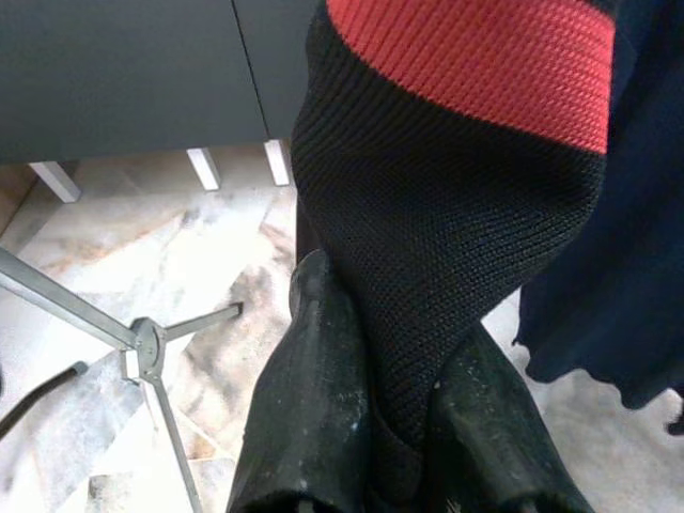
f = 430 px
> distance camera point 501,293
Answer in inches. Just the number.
2.4
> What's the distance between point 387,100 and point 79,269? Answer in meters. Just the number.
1.108
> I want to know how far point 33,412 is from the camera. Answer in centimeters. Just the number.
80.0
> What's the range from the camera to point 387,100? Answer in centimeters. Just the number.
6.0
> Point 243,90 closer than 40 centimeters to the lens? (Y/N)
N.
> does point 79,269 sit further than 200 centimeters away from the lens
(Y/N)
N.
